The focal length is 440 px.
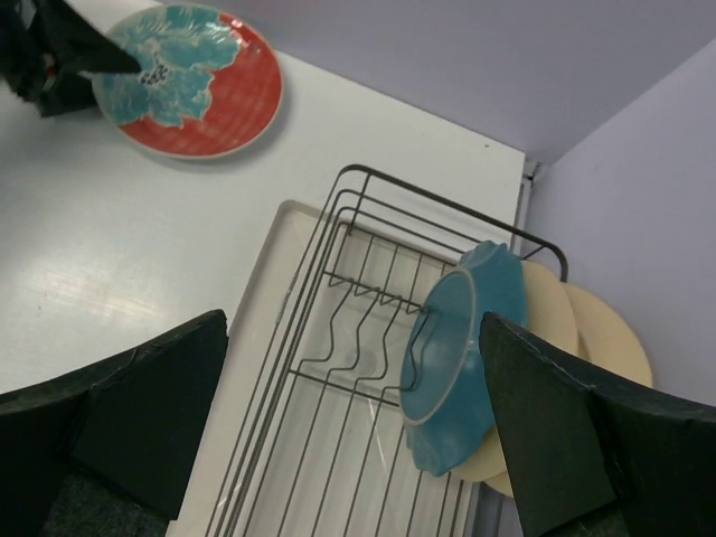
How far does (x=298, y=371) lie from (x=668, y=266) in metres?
0.365

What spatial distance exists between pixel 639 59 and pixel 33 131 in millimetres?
671

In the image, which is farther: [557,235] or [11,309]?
[557,235]

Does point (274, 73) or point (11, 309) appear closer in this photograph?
point (11, 309)

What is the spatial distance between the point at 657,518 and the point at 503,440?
2.46 inches

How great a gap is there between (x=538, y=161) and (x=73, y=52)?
0.593 m

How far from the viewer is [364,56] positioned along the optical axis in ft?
1.865

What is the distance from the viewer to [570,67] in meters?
0.501

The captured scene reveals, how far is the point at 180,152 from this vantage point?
1.630 ft

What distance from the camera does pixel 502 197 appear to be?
62.0 cm

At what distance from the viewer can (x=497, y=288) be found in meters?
0.333

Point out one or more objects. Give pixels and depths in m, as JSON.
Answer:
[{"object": "rack", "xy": [337, 449], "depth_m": 0.444}, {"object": "scalloped teal plate", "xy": [459, 358], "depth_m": 0.342}]

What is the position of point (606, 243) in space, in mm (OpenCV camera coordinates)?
(266, -25, 484)

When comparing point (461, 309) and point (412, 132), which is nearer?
point (461, 309)

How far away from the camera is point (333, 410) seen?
0.454 m

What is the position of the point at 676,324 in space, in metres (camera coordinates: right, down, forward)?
(0.261, 0.050, 0.367)

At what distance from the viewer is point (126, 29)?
519mm

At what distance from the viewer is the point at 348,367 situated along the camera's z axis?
0.470 metres
